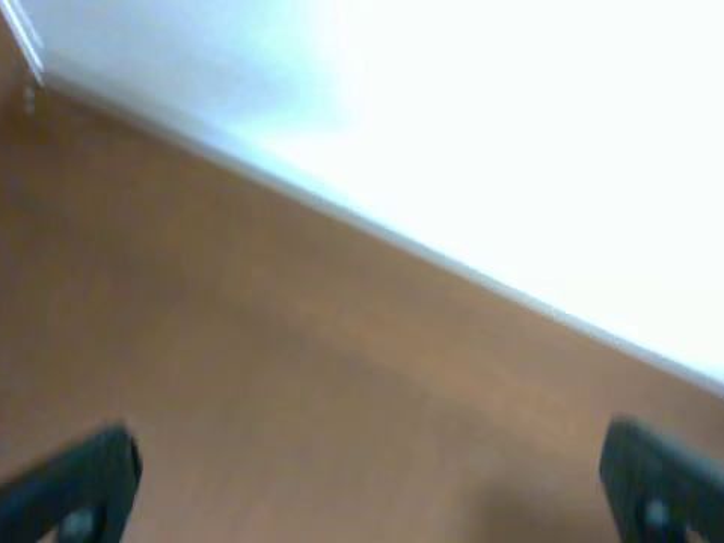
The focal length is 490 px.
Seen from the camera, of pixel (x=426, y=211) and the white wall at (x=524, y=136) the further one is pixel (x=426, y=211).
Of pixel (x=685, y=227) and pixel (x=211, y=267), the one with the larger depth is pixel (x=211, y=267).
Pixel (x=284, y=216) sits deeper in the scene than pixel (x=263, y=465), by 13.4 cm.
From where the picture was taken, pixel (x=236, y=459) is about 43.6 cm away.
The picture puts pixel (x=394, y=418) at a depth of 47.0 cm.
